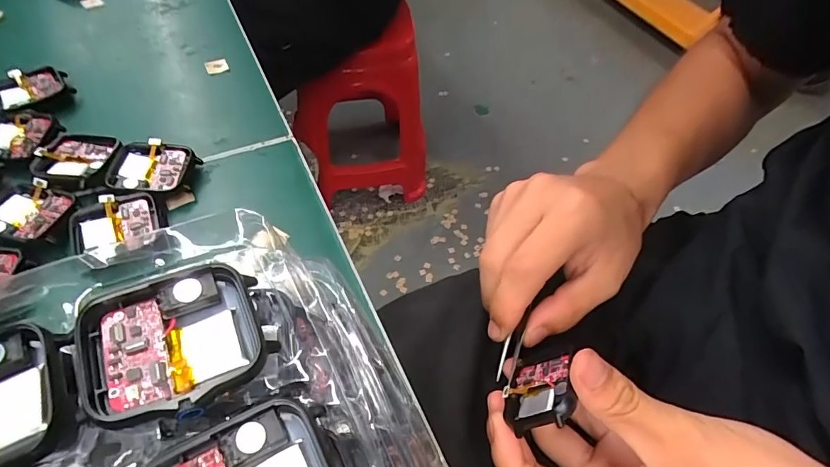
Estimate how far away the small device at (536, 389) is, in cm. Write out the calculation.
Opposite edges: (520, 364), (520, 437)
True size ≈ 3.6 cm
Apparent size = 437 − 364 = 73 px
Focal length ≈ 420 px
Distance = focal length × true size / apparent size = 420 × 3.6 / 73 = 20.7 cm
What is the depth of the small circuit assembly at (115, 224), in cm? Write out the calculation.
Opposite edges: (70, 227), (159, 227)
True size ≈ 4.6 cm
Apparent size = 159 − 70 = 89 px
Distance = focal length × true size / apparent size = 420 × 4.6 / 89 = 21.7 cm
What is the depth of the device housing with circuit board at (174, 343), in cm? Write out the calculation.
Opposite edges: (78, 398), (274, 340)
True size ≈ 5.5 cm
Apparent size = √((274 − 78)² + (398 − 340)²) = 204 px
Distance = focal length × true size / apparent size = 420 × 5.5 / 204 = 11.3 cm
